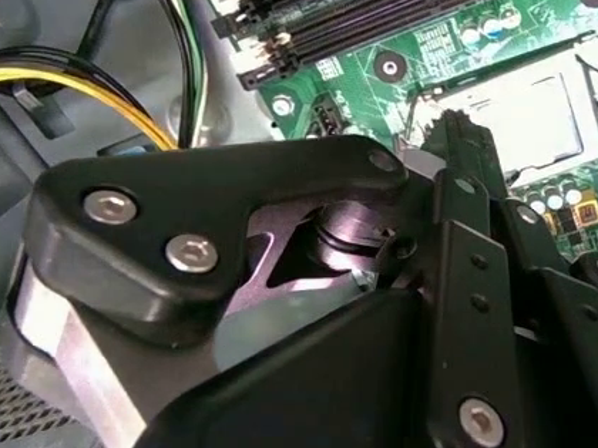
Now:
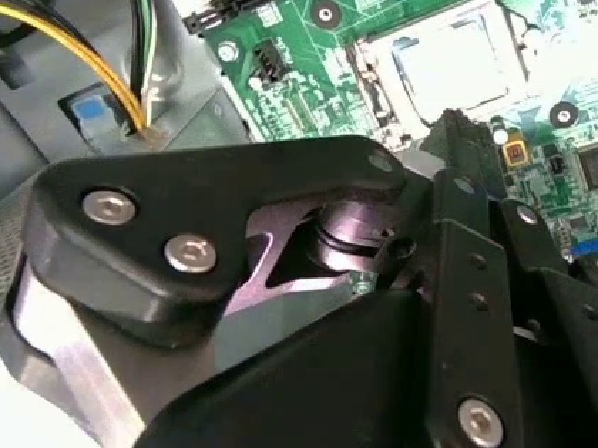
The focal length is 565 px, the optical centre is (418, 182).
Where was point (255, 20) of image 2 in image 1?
[313, 73]
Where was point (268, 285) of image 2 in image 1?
on the gripper
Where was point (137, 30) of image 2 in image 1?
[187, 84]
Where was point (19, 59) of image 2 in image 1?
[58, 109]
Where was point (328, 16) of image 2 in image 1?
[392, 69]
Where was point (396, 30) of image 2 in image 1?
[466, 84]
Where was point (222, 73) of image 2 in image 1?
[274, 124]
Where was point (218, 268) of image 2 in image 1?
on the gripper
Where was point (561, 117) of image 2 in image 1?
out of view
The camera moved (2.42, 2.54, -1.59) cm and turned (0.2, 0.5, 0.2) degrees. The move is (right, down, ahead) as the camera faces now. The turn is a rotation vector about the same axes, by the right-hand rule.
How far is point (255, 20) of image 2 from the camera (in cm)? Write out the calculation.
Same point in image 1: (313, 73)
Lens distortion: small
Corrected for the turn = (313, 73) rotated by (-0.2, -0.5, -0.2) degrees = (308, 75)
Parallax in y = 75 - 20 = 55 px
Pixels from centre = 75 - 182 = -107 px
Depth = (focal length * move down - pixels from centre * move ahead) / parallax = (565 * 2.54 - (-107) * (-1.59)) / 55 = (1435.1 - 170.13) / 55 = 1264.97 / 55 = 23.0 cm
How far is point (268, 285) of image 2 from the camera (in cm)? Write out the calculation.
Same point in image 1: it moves with the camera, so can't triangulate
Depth by eye: about 10.1 cm
